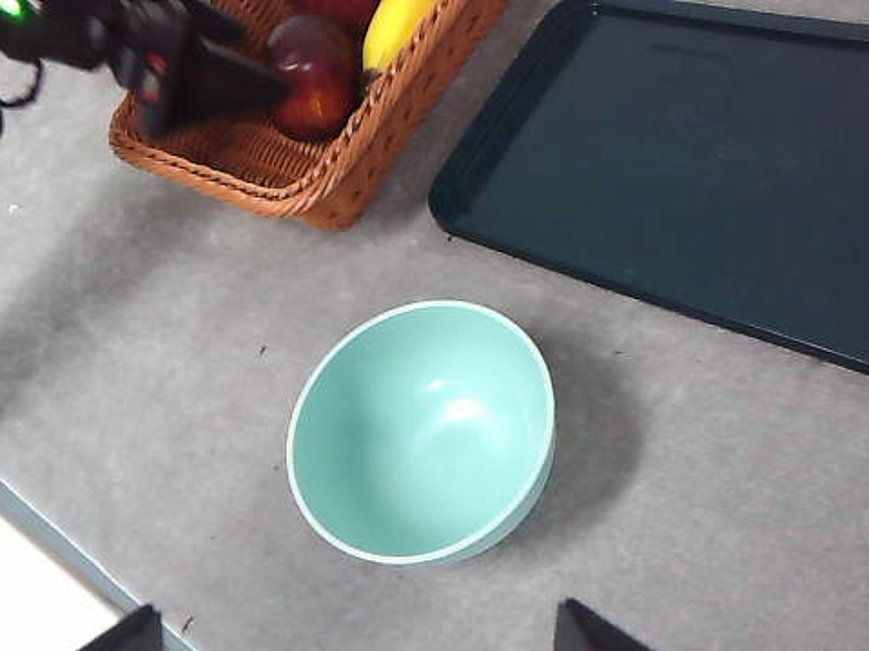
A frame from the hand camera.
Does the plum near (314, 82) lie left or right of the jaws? Left
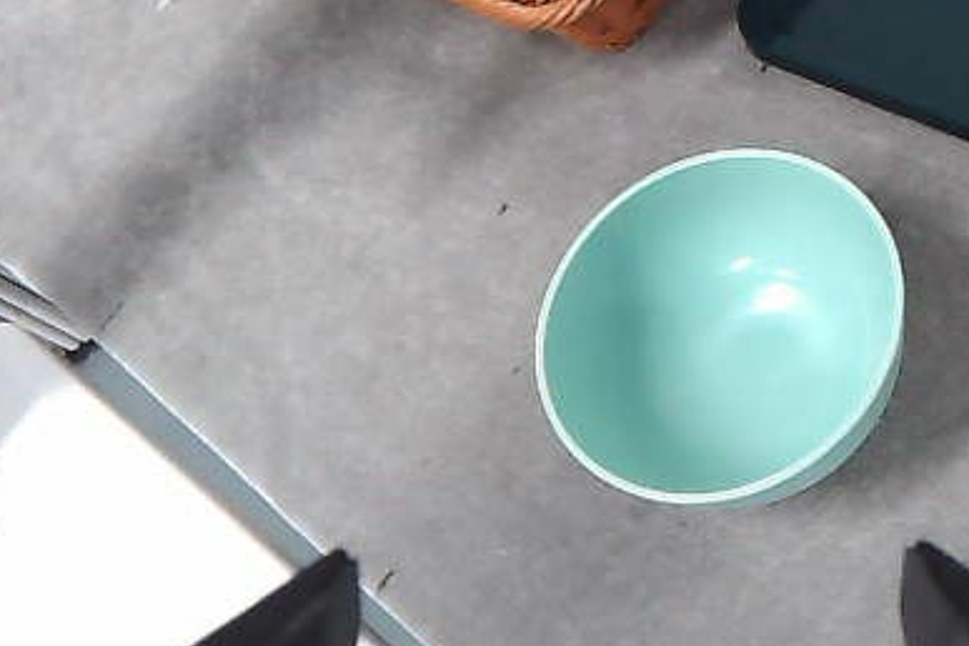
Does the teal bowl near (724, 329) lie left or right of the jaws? Right
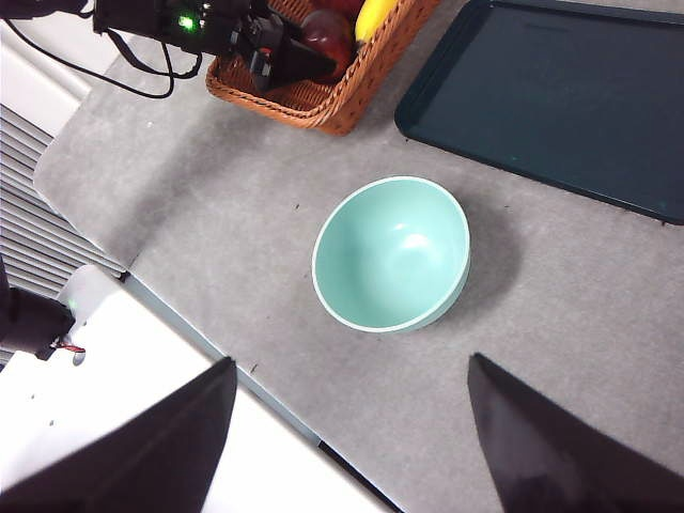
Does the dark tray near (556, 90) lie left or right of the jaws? Right
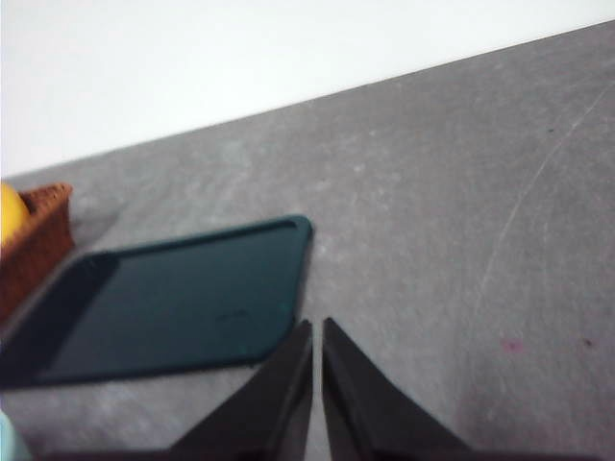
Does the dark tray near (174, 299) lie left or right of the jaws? Left
